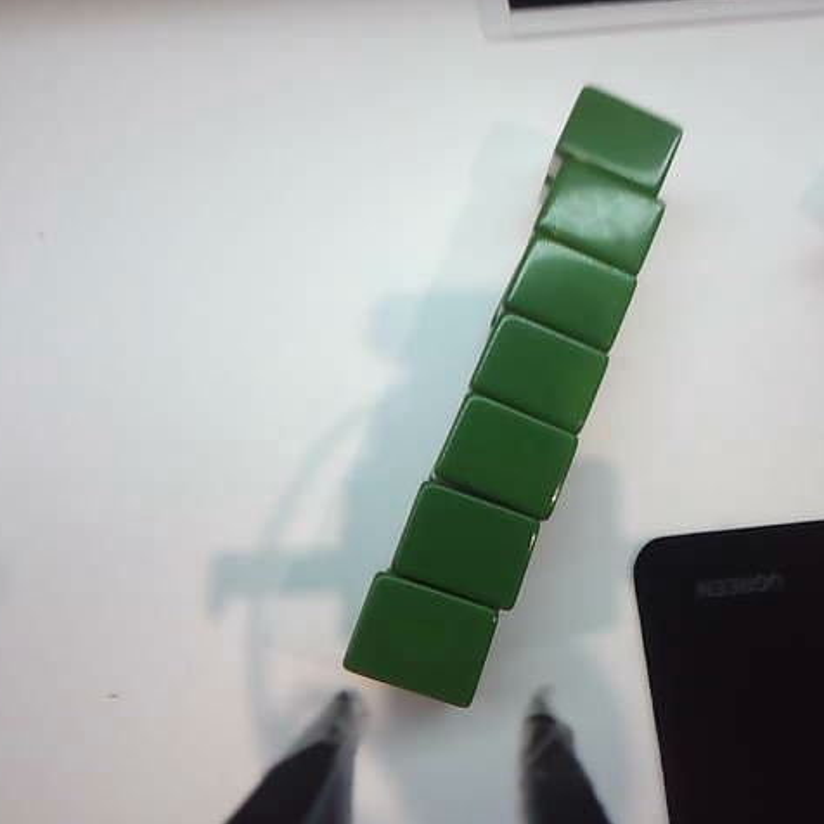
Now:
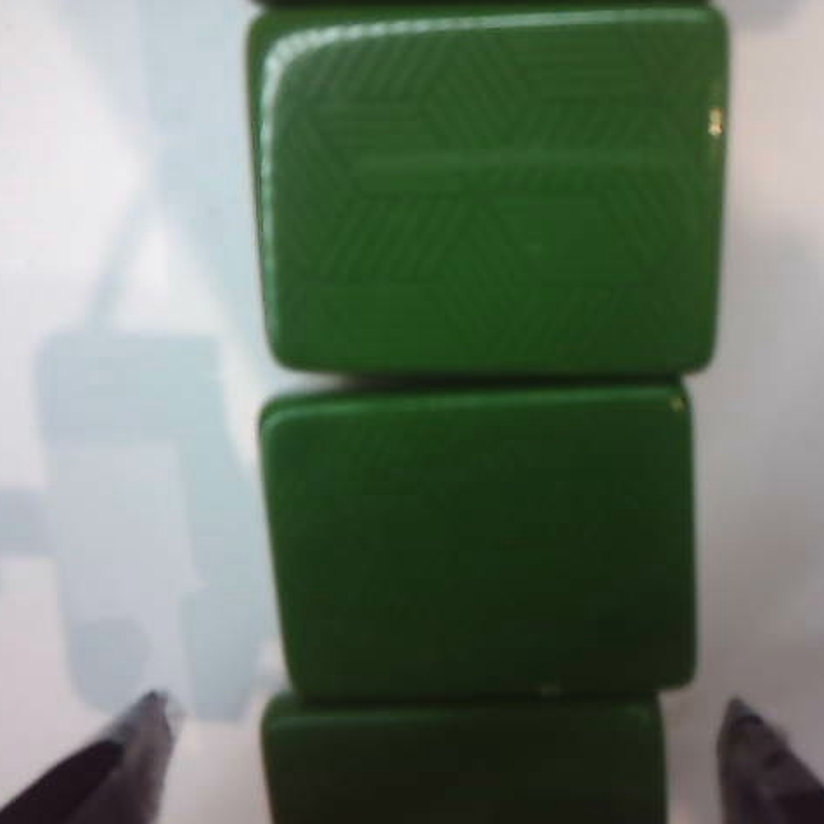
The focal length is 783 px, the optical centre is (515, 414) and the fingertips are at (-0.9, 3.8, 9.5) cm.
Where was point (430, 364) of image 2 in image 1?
[477, 485]
